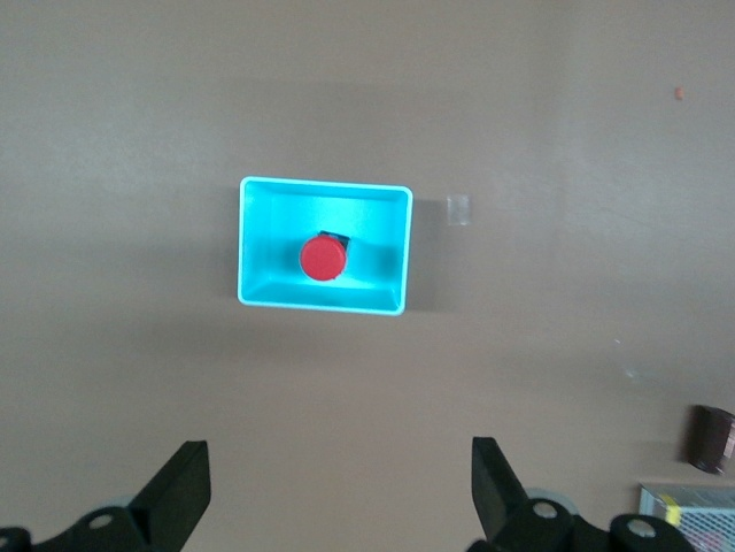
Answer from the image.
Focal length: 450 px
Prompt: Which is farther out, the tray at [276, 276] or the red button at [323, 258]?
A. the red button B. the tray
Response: B. the tray

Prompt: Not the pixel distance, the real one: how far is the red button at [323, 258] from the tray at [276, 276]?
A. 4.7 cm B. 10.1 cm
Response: B. 10.1 cm

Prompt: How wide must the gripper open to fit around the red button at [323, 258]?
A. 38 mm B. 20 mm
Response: A. 38 mm

